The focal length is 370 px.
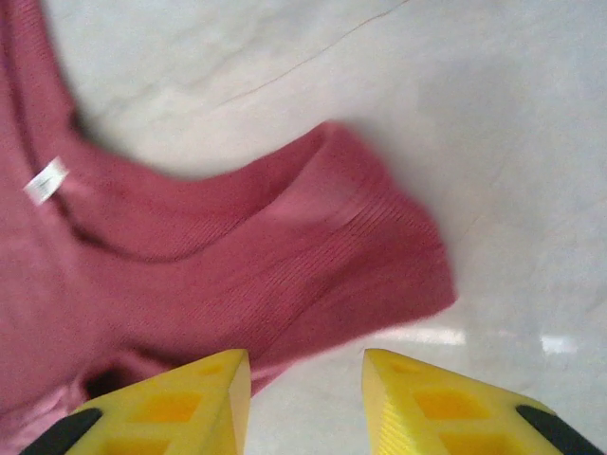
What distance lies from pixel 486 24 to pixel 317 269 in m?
0.091

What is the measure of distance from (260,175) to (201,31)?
0.054 m

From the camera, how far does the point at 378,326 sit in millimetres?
133

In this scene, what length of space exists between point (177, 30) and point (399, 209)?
0.101 m

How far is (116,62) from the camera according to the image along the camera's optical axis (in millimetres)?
146

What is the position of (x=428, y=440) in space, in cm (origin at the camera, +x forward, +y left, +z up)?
(5.4, -1.9, -3.1)

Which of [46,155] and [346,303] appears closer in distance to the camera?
[346,303]

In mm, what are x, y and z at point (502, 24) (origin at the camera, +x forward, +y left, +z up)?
(97, -53, 54)

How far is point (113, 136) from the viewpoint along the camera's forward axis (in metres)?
0.158

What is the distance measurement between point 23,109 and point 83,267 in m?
0.081

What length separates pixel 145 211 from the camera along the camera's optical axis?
163 mm

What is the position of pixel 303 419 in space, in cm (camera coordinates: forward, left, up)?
(16.5, -0.2, -8.5)

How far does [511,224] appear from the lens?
4.32 inches

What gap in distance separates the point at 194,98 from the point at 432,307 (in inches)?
4.45

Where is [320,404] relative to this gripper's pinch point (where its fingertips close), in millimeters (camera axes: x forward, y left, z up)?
(66, -7, -40)

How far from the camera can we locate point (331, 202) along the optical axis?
12.6 cm

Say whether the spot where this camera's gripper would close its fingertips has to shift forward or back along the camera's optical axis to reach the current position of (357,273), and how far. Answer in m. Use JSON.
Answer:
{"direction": "forward", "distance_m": 0.039}

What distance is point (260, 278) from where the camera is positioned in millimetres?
149

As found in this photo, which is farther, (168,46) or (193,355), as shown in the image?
(193,355)

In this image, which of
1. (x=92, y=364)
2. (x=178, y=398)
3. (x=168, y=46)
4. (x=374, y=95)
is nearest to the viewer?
(x=178, y=398)

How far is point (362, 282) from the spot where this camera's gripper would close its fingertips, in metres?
0.047

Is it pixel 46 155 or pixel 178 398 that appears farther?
pixel 46 155

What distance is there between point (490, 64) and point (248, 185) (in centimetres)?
8.5

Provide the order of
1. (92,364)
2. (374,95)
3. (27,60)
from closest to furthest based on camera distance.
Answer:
(374,95) < (27,60) < (92,364)

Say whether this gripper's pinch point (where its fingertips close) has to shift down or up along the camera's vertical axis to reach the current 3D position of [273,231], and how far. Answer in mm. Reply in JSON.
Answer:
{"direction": "up", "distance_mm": 34}

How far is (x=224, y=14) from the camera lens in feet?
0.407

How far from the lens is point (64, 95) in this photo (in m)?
0.162
